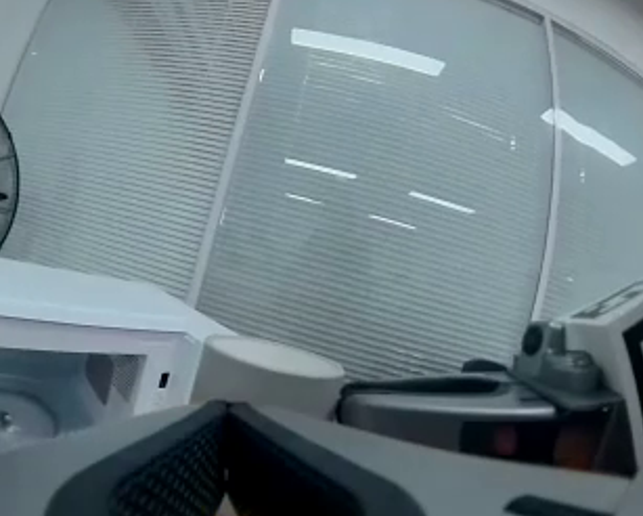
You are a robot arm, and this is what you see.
the cup at <271, 374>/the spot at <185, 78> farther from lens: spot at <185, 78>
the spot at <348, 250> z distance from camera (centimeters): 95.8
the spot at <516, 238> depth from viewpoint (centimeters): 102.6
